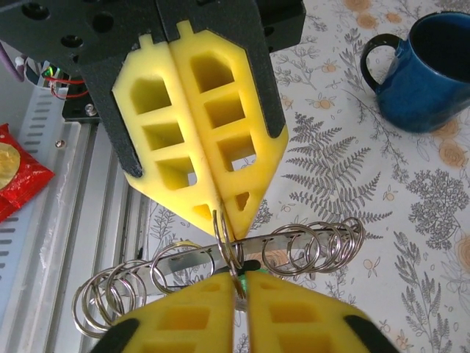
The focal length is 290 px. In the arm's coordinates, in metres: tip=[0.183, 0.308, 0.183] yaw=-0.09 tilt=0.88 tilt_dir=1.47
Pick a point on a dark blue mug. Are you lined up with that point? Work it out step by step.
Dark blue mug: at (424, 88)
Where the gripper would land if lowered straight down: (236, 303)
Error right in the image ≈ 0.174 m
Error up in the image ≈ 0.172 m
Image right, in the arm's axes = (cos(yaw), sin(yaw)) = (cos(-0.09), sin(-0.09)) = (0.996, -0.090)
Image up, in the arm's axes = (-sin(yaw), cos(yaw)) = (0.090, 0.996)
Move = error right × image right + error up × image up = 0.174 × (0.996, -0.090) + 0.172 × (0.090, 0.996) = (0.189, 0.156) m
New position = tip + move = (0.183, 0.308) + (0.189, 0.156) = (0.372, 0.464) m
Distance to move = √(0.189² + 0.156²) = 0.245 m
Lined up (within 0.02 m)? 0.245 ≥ 0.02, so no
